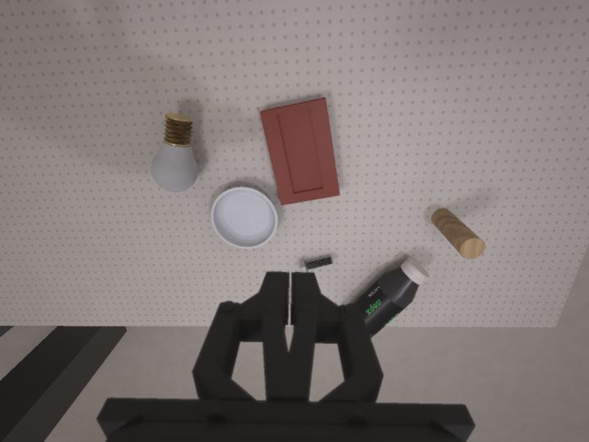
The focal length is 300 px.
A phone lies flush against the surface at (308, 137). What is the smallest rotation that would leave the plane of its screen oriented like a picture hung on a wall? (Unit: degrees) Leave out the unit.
90
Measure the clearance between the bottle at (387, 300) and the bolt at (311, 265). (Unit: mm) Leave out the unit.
53
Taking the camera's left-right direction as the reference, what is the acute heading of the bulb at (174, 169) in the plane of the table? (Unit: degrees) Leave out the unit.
76
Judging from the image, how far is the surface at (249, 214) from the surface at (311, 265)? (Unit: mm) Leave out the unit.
95
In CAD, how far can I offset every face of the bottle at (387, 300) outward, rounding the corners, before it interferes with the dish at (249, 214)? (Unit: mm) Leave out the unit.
133
